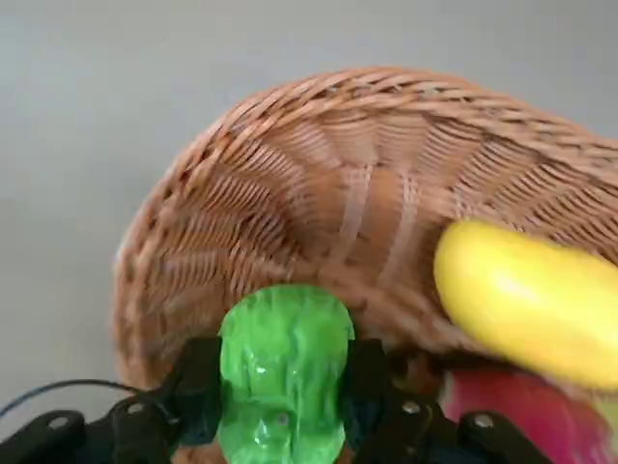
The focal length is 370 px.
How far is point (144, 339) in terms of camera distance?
0.179 metres

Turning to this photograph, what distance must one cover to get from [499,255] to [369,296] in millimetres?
80

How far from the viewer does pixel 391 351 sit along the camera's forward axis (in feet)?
0.743

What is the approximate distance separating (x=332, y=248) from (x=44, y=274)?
0.616 feet

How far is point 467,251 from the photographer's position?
17.7 cm

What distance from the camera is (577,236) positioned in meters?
0.202

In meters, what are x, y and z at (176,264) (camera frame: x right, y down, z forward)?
(-0.069, 0.015, 0.191)

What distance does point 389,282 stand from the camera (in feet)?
0.734

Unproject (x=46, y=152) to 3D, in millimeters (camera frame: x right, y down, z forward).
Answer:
(-165, -52, 231)

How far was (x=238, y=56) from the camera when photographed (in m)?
0.221

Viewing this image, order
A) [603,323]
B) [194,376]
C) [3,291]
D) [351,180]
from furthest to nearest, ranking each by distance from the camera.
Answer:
[3,291] > [351,180] > [603,323] > [194,376]

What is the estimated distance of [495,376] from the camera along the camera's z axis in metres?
0.184

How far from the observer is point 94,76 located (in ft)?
0.737

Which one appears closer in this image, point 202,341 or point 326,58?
point 202,341

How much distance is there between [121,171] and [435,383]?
21.8 cm

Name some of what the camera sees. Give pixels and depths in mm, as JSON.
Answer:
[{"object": "wicker basket", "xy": [319, 193], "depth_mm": 218}, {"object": "green apple", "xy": [282, 371], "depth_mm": 114}]

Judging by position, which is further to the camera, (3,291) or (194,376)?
(3,291)

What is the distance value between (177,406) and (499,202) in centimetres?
18.6
